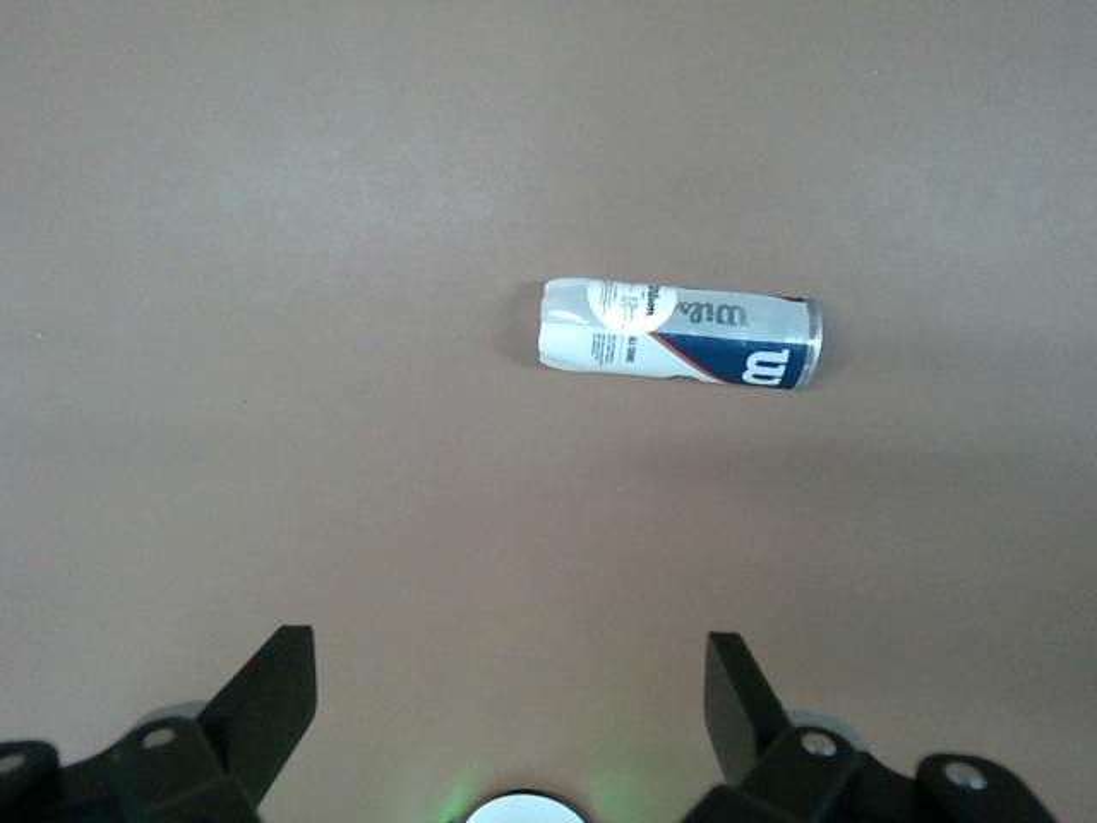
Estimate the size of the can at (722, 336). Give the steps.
Real size ≈ 21.4 cm
Edges: (542, 321), (820, 345)
Apparent size = √((820 - 542)² + (345 - 321)²) = 279 px
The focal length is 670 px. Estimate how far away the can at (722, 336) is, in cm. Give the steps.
Depth = focal length · real size / apparent size = 670 · 21.4 / 279 = 51.4 cm
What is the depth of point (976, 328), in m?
0.56
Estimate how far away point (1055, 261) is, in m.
0.55
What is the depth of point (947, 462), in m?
0.59
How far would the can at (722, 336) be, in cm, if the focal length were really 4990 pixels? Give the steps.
Depth = focal length · real size / apparent size = 4990 · 21.4 / 279 = 382.7 cm
